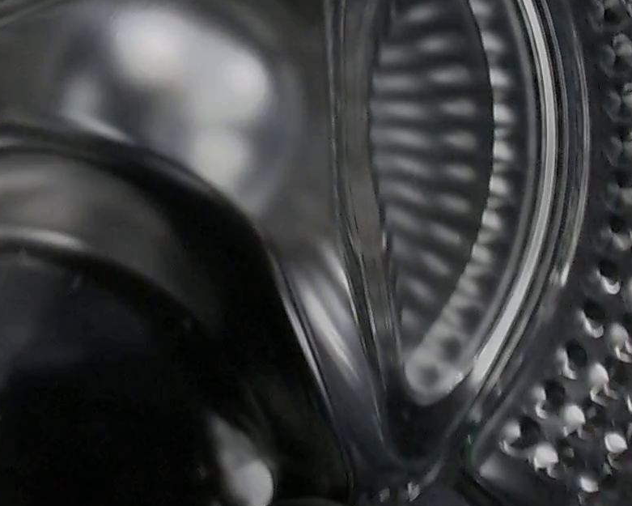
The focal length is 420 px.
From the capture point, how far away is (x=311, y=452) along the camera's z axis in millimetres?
204

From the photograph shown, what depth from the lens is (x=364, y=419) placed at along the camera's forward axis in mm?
210

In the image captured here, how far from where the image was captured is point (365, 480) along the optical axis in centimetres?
22.7

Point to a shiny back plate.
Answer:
(172,86)

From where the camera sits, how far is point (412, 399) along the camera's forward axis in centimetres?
24.3
